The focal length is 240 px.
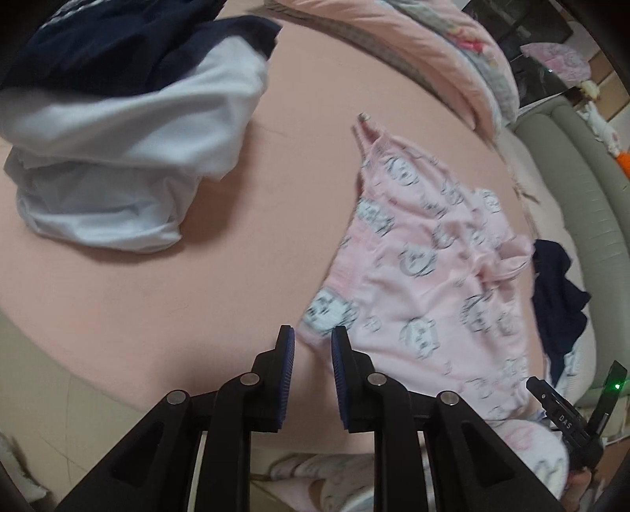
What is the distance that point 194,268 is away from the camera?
137mm

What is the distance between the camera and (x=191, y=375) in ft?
0.373

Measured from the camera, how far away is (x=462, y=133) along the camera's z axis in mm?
473

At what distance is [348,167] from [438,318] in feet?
0.525

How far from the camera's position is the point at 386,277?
16.0cm

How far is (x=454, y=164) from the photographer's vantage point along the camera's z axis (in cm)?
34.3

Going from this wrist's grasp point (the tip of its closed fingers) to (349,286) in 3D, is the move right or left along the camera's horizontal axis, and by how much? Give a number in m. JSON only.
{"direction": "right", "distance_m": 0.024}

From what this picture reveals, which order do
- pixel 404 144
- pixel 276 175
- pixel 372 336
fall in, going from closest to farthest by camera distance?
pixel 372 336, pixel 276 175, pixel 404 144

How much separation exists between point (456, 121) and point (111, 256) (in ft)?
2.585

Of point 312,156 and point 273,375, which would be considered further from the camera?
point 312,156

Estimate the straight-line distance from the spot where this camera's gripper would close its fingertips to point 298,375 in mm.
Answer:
30

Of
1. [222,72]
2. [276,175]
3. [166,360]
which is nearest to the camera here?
[222,72]

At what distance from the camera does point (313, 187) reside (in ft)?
0.636

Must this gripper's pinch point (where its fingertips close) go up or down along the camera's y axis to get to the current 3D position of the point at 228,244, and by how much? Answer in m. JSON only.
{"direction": "up", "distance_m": 0.050}

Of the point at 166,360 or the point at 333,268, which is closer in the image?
the point at 166,360

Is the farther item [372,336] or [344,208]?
[344,208]

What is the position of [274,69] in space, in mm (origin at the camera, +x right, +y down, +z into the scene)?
(-54, -289, 261)

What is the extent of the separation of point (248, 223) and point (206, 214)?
1.18 inches

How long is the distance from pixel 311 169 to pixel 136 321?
180 millimetres

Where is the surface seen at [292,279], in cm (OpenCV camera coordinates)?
(-1.2, 0.7, 15.8)

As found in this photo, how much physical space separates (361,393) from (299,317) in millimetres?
86

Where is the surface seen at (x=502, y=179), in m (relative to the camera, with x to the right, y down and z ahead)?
(0.529, -0.245, 0.482)

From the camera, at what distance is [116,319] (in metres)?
0.104

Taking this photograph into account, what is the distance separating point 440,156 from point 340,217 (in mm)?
276

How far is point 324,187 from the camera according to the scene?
19.9cm

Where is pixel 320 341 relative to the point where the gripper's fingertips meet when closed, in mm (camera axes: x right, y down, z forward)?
(6, 8, 5)

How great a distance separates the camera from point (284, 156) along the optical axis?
0.196m
